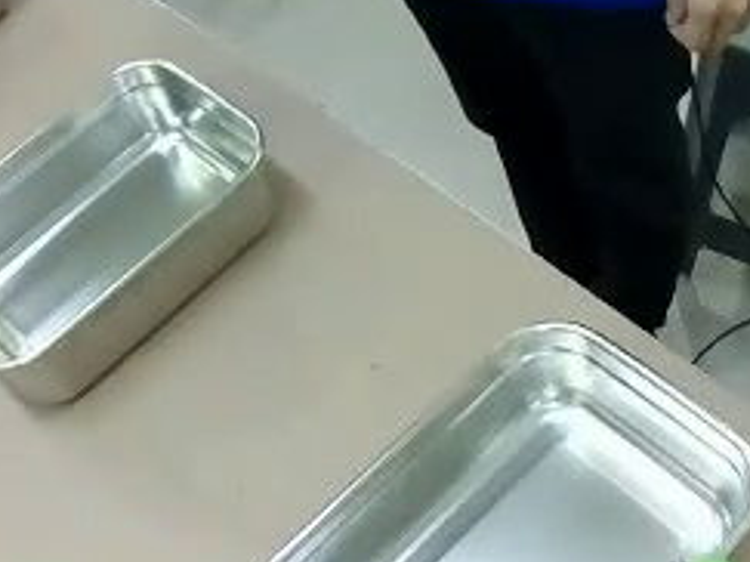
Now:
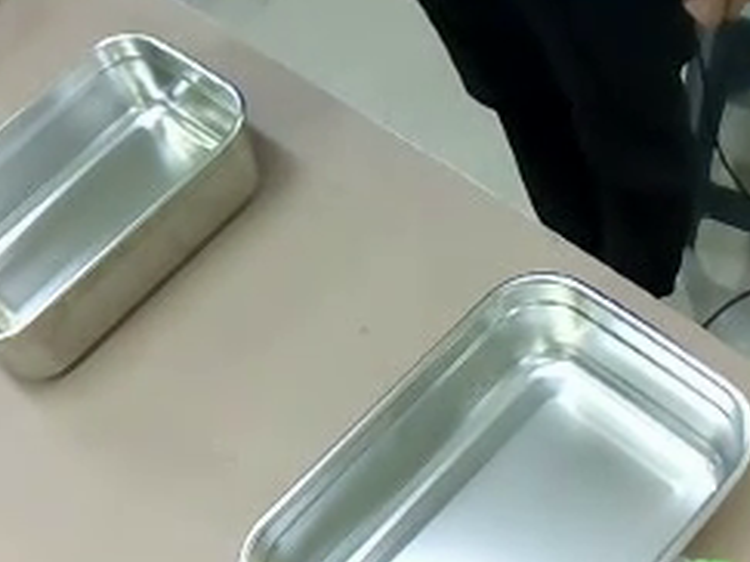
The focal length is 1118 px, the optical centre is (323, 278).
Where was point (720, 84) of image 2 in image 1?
[719, 115]
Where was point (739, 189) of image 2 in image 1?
[736, 220]
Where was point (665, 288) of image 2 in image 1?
[658, 319]
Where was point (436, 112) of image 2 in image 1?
[434, 136]
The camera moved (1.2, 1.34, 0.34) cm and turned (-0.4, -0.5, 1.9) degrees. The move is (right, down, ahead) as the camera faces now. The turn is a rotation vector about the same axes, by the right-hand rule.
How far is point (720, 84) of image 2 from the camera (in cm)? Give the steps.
Match in image 1: (719, 115)
Lens distortion: too large to triangulate
Estimated depth ≈ 131.4 cm
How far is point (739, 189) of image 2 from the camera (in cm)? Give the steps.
Match in image 1: (736, 220)
Lens distortion: too large to triangulate
Estimated depth ≈ 142.9 cm
